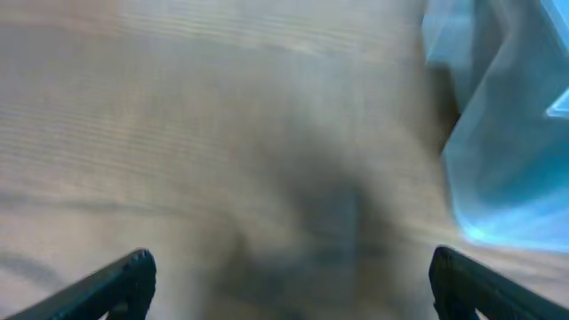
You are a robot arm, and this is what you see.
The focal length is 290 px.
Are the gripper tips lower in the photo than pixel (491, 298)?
No.

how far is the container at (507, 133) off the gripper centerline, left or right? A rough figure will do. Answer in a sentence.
Laterally, the container at (507, 133) lies away from the gripper tips by 0.10 m right.

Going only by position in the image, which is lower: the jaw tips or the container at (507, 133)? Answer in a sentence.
The jaw tips are lower in the image.

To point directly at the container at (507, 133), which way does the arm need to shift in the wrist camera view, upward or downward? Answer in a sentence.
To line up on the container at (507, 133), the camera view shows the gripper should go up.

